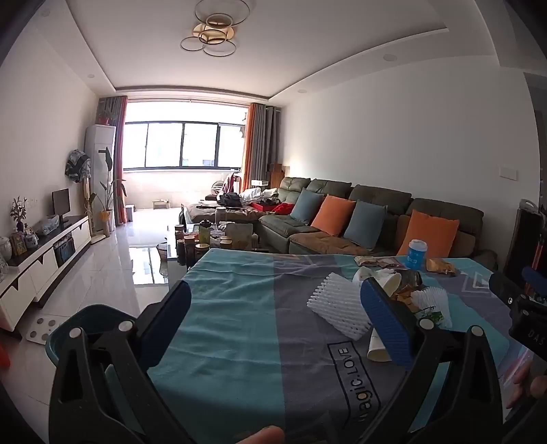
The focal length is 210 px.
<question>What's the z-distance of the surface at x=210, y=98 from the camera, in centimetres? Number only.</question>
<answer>327</answer>
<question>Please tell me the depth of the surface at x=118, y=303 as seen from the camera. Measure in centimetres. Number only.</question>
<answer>129</answer>
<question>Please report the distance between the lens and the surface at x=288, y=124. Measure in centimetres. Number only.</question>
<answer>380</answer>
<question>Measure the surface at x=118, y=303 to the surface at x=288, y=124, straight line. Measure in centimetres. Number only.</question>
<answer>392</answer>
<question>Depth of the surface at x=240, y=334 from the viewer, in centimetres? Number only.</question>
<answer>26</answer>
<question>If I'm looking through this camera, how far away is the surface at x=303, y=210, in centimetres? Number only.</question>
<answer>260</answer>
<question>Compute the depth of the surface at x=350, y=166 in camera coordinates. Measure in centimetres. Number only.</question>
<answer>248</answer>
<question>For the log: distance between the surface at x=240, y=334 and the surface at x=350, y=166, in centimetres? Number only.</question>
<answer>257</answer>
